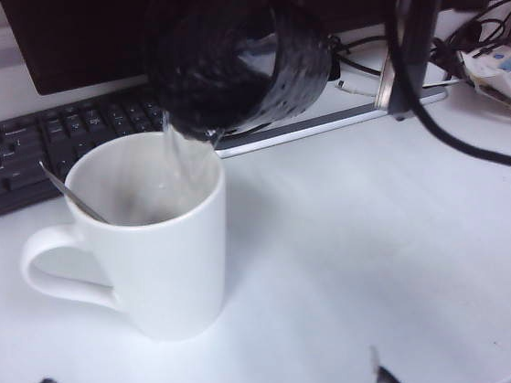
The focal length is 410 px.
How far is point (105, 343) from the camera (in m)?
0.291
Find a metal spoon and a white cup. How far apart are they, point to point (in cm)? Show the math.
Metal spoon: at (85, 209), depth ≈ 22.8 cm
White cup: at (162, 265), depth ≈ 22.3 cm
Gap across the image ≈ 5.2 cm
Depth gap = 22.8 - 22.3 = 0.5 cm
Total distance = sqrt(gap across the image^2 + depth gap^2) = sqrt(5.2^2 + 0.5^2) = 5.2 cm
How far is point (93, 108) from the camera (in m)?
0.457
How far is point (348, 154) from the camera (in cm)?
44.2
